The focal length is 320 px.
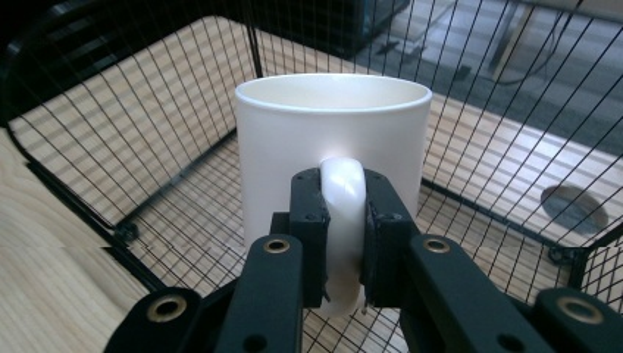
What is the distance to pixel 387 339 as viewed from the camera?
212 millimetres

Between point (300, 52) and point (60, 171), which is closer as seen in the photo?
point (60, 171)

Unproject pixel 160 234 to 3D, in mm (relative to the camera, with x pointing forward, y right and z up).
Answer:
(270, -127, -49)

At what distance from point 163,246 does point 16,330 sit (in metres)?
0.112

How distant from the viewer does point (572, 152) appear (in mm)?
303

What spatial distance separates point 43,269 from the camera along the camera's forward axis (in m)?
0.260

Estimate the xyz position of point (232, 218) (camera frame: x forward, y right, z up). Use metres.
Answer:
(0.277, -0.067, -0.036)

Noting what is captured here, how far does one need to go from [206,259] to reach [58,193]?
11.2 centimetres

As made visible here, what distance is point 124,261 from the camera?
0.254 metres

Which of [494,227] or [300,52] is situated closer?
[494,227]

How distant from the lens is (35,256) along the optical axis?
268mm

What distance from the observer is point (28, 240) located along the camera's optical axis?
0.914ft

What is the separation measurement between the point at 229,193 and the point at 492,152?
254mm

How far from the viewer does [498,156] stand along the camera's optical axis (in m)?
0.303

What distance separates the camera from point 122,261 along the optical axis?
254 millimetres

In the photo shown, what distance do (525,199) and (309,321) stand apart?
21.0 cm

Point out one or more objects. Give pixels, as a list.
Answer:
- wire basket (147, 133)
- white mug (331, 147)

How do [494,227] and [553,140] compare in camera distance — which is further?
[553,140]
